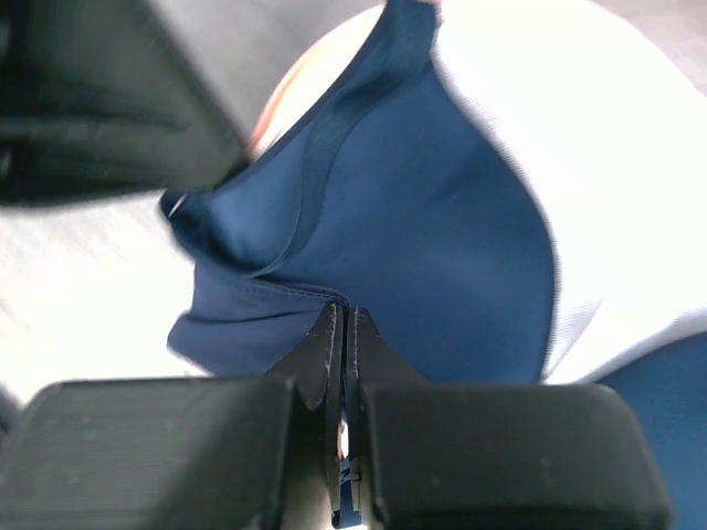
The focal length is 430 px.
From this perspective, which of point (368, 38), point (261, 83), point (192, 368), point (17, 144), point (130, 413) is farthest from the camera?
point (192, 368)

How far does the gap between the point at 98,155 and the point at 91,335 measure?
0.13 meters

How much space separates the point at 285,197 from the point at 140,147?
2.00 inches

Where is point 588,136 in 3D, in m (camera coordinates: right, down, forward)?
(0.095, -0.052, 0.175)

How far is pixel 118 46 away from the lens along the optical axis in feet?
0.33

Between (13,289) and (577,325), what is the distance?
0.870 feet

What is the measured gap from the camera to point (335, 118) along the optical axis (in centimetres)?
15.5

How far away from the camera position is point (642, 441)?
0.107ft

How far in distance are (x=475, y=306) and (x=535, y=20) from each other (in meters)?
0.12

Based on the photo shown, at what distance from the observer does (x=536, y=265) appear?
17.7 cm

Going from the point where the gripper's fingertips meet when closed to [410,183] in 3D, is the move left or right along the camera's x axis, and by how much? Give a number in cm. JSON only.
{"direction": "right", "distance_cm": 2.5}

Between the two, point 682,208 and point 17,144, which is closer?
point 17,144

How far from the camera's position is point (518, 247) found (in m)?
0.18

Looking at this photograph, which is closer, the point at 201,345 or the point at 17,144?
the point at 17,144

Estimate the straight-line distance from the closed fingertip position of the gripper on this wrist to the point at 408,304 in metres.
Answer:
0.04

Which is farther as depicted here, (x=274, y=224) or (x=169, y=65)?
(x=274, y=224)

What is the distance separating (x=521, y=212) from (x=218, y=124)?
0.12 metres

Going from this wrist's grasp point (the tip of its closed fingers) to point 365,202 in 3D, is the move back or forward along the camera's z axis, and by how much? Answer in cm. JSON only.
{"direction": "forward", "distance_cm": 2.3}

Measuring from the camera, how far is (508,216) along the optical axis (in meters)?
0.18

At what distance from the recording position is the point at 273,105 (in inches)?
5.93

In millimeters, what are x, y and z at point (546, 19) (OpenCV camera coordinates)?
(76, -97, 169)

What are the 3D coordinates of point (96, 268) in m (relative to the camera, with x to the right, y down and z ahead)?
(-0.125, 0.002, 0.207)

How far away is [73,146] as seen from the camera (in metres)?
0.11

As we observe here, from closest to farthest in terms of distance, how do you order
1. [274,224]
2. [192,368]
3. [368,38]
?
1. [368,38]
2. [274,224]
3. [192,368]

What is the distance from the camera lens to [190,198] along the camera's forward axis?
0.16 metres

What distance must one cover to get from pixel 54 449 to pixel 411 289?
15.0cm

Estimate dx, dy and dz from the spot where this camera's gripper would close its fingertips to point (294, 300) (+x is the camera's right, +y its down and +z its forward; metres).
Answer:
(-0.020, -0.004, 0.014)
